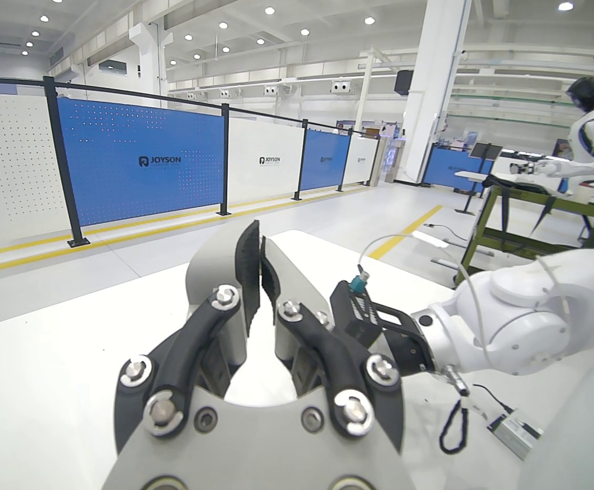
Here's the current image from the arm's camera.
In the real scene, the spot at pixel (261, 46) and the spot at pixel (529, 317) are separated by 886 centimeters, point to point.
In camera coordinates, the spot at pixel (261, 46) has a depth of 690 centimeters.
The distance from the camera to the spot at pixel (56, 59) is 596 centimeters.
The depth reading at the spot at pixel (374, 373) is 8 centimeters.
